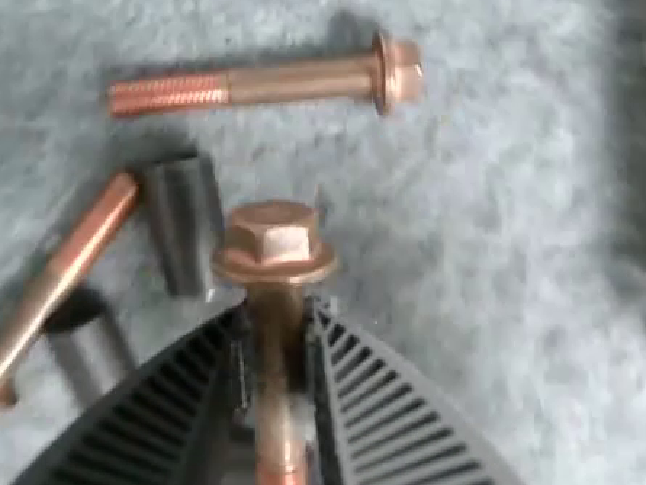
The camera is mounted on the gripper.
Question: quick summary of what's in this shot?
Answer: A ribbed gripper is holding a copper-coloured flanged bolt upright, with two more bolts and two grey metal cylinders lying on a mottled grey surface.

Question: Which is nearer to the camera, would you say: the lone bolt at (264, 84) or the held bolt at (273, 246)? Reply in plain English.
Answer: The held bolt, by the look of it.

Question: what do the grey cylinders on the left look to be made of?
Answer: They look like they're made of metal.

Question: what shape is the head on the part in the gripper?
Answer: It's hexagonal with a round flange under it.

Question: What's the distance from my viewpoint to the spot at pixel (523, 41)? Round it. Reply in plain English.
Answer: Somewhere near 7 inches.

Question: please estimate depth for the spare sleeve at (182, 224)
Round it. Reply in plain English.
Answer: Maybe 6 inches.

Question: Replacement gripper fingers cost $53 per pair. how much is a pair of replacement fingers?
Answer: A pair costs $53.

